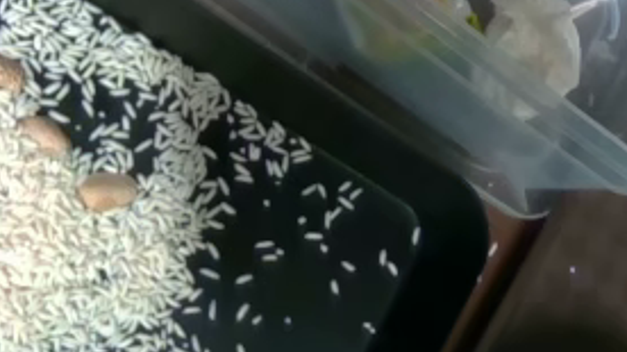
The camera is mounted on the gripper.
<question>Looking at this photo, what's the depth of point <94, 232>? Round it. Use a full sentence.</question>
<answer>The distance from the camera to point <94, 232> is 0.26 m.</answer>
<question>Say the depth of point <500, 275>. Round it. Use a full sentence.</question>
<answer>Point <500, 275> sits 0.30 m from the camera.</answer>
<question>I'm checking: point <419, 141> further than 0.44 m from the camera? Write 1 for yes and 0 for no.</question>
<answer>0</answer>
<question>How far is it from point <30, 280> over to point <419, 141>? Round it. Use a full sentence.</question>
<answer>As the crow flies, point <30, 280> to point <419, 141> is 0.14 m.</answer>
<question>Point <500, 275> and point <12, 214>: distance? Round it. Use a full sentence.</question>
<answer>Between point <500, 275> and point <12, 214>, the distance is 0.18 m.</answer>
